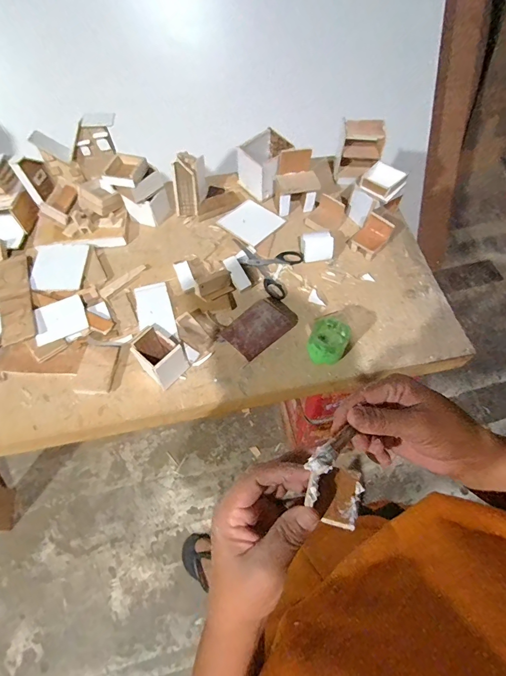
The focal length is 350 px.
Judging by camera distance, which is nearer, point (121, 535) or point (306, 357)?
point (306, 357)

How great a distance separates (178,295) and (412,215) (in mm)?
1030

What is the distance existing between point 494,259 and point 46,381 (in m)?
2.032

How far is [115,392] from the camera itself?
0.540 metres

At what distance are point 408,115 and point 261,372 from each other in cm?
114.5

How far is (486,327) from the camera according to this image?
4.876 ft

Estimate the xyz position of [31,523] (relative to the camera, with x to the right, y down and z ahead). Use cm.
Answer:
(-73.5, 61.3, 116.7)

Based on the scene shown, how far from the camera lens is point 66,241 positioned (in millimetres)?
670

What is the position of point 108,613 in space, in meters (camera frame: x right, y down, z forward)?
(-0.433, 0.823, 1.051)

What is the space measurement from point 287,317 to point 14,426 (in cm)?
44.5

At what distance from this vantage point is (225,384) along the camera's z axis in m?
0.546

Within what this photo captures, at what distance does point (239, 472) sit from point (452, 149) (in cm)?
163.1

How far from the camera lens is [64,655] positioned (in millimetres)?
1010

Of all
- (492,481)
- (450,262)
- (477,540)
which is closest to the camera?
(477,540)

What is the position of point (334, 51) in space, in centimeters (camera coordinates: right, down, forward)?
(27.0, -94.9, 116.8)

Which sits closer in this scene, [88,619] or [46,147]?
[46,147]

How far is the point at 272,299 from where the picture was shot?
60.3 cm

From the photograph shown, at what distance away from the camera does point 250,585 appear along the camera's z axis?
249 millimetres

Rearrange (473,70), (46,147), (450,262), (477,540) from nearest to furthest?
(477,540), (46,147), (473,70), (450,262)

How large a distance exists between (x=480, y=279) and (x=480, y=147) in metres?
0.808

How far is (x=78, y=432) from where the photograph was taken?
515 mm

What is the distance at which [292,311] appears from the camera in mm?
612

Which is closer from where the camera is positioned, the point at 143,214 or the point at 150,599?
the point at 143,214
